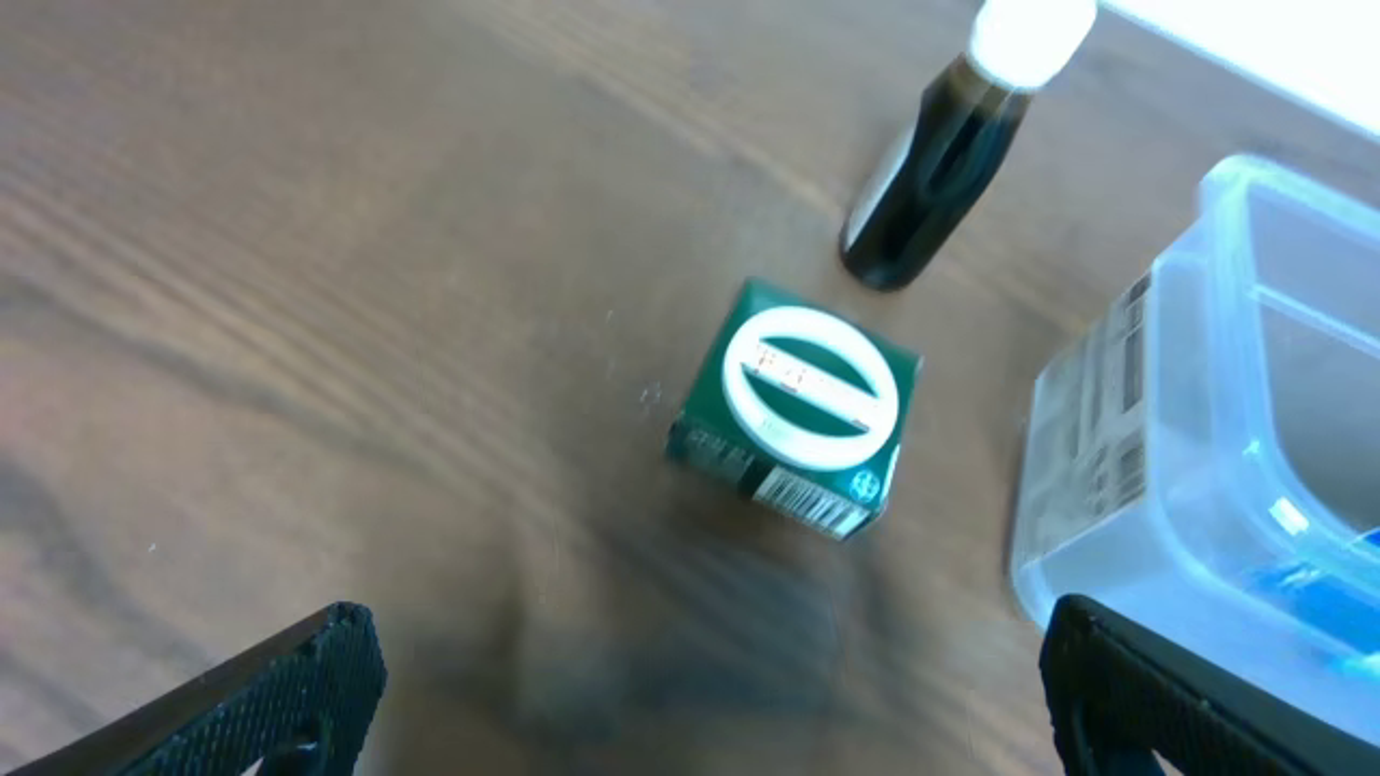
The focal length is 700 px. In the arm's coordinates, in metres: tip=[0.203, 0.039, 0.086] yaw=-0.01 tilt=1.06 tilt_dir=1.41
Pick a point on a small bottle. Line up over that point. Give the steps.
Small bottle: at (941, 162)
Spot straight below the gripper: (588, 730)
Error right in the image ≈ 0.090 m
Error up in the image ≈ 0.164 m
Image right, in the arm's axes = (cos(yaw), sin(yaw)) = (cos(-0.01), sin(-0.01)) = (1.000, -0.010)
Image up, in the arm's axes = (-sin(yaw), cos(yaw)) = (0.010, 1.000)
Move = error right * image right + error up * image up = 0.090 * (1.000, -0.010) + 0.164 * (0.010, 1.000) = (0.092, 0.163) m
Goal = tip + move = (0.203, 0.039) + (0.092, 0.163) = (0.295, 0.202) m
Distance to move = sqrt(0.092^2 + 0.163^2) = 0.187 m
Already lined up (within 0.02 m)? 0.187 >= 0.02, so no
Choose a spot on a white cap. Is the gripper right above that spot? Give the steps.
White cap: at (1008, 54)
Spot straight below the gripper: (588, 730)
Error right in the image ≈ 0.092 m
Error up in the image ≈ 0.169 m
Image right, in the arm's axes = (cos(yaw), sin(yaw)) = (cos(-0.01), sin(-0.01)) = (1.000, -0.010)
Image up, in the arm's axes = (-sin(yaw), cos(yaw)) = (0.010, 1.000)
Move = error right * image right + error up * image up = 0.092 * (1.000, -0.010) + 0.169 * (0.010, 1.000) = (0.094, 0.168) m
Goal = tip + move = (0.203, 0.039) + (0.094, 0.168) = (0.297, 0.207) m
Distance to move = sqrt(0.094^2 + 0.168^2) = 0.193 m
Lined up (within 0.02 m)? 0.193 >= 0.02, so no
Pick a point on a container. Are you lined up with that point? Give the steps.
Container: at (1199, 496)
Spot straight below the gripper: (588, 730)
Error right in the image ≈ 0.123 m
Error up in the image ≈ 0.042 m
Image right, in the arm's axes = (cos(yaw), sin(yaw)) = (cos(-0.01), sin(-0.01)) = (1.000, -0.010)
Image up, in the arm's axes = (-sin(yaw), cos(yaw)) = (0.010, 1.000)
Move = error right * image right + error up * image up = 0.123 * (1.000, -0.010) + 0.042 * (0.010, 1.000) = (0.123, 0.041) m
Goal = tip + move = (0.203, 0.039) + (0.123, 0.041) = (0.326, 0.080) m
Distance to move = sqrt(0.123^2 + 0.041^2) = 0.130 m
Lined up (within 0.02 m)? 0.130 >= 0.02, so no
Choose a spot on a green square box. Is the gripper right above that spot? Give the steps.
Green square box: at (788, 427)
Spot straight below the gripper: (588, 730)
Error right in the image ≈ 0.047 m
Error up in the image ≈ 0.079 m
Image right, in the arm's axes = (cos(yaw), sin(yaw)) = (cos(-0.01), sin(-0.01)) = (1.000, -0.010)
Image up, in the arm's axes = (-sin(yaw), cos(yaw)) = (0.010, 1.000)
Move = error right * image right + error up * image up = 0.047 * (1.000, -0.010) + 0.079 * (0.010, 1.000) = (0.048, 0.079) m
Goal = tip + move = (0.203, 0.039) + (0.048, 0.079) = (0.251, 0.118) m
Distance to move = sqrt(0.048^2 + 0.079^2) = 0.092 m
Lined up (within 0.02 m)? 0.092 >= 0.02, so no
